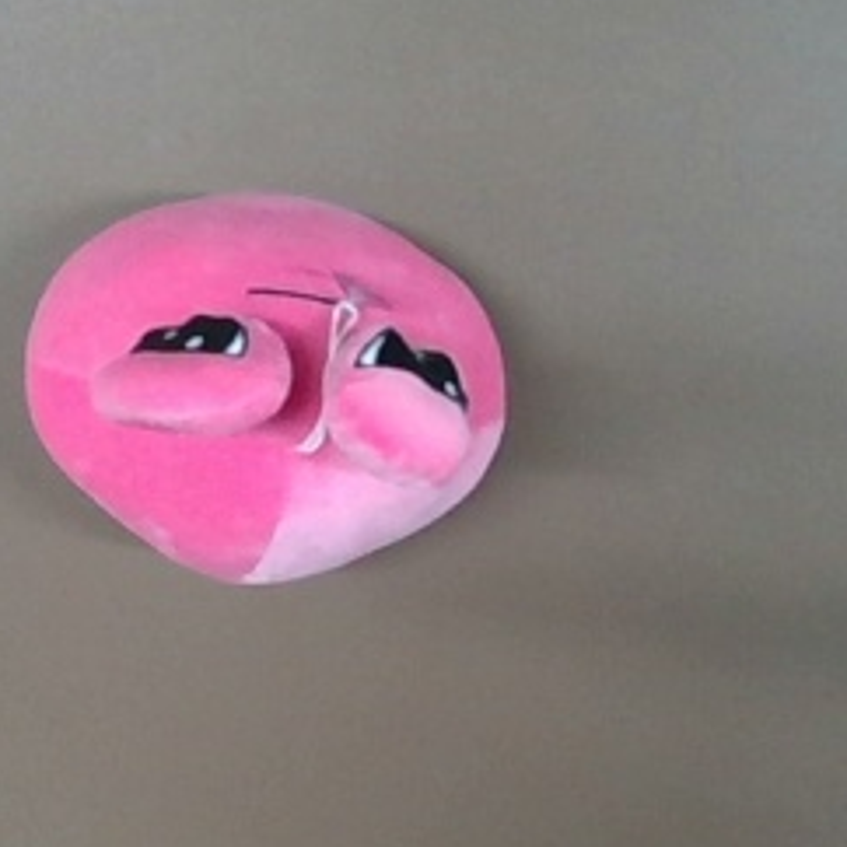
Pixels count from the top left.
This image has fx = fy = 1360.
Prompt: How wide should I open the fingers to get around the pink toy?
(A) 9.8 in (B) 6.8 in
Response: B

